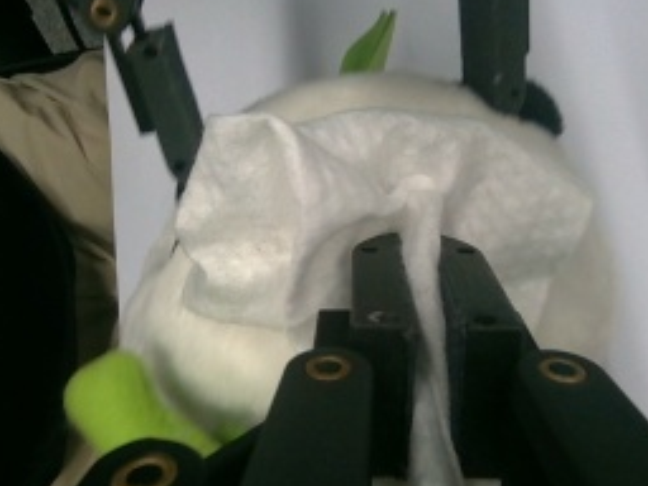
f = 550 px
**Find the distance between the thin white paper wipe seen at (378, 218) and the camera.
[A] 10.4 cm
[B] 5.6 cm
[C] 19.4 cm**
A

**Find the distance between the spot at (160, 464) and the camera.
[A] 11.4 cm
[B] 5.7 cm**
B

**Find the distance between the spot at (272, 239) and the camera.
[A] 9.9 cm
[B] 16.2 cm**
A

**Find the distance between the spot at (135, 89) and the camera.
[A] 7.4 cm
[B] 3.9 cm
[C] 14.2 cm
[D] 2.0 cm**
C

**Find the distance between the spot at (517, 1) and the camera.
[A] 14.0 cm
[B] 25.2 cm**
A

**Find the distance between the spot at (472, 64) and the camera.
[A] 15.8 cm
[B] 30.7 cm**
A

